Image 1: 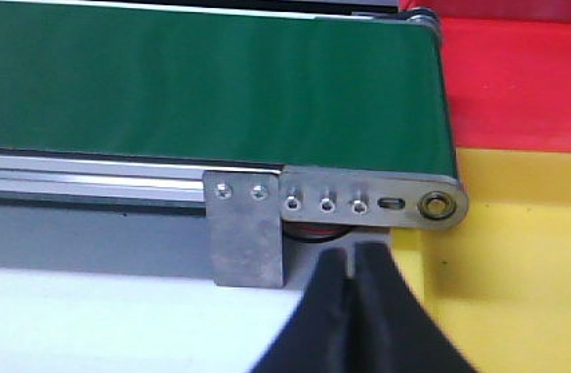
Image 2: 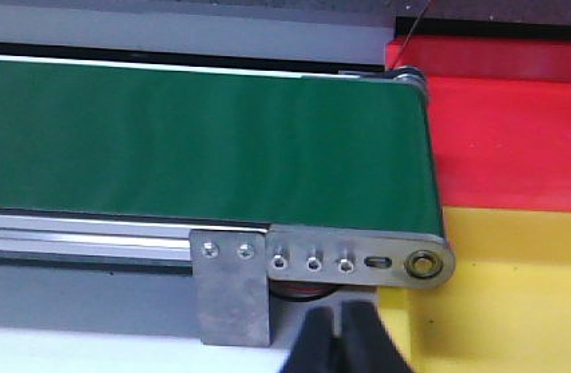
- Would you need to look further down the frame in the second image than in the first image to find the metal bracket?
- Yes.
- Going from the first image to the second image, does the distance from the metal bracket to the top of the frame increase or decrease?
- Increase.
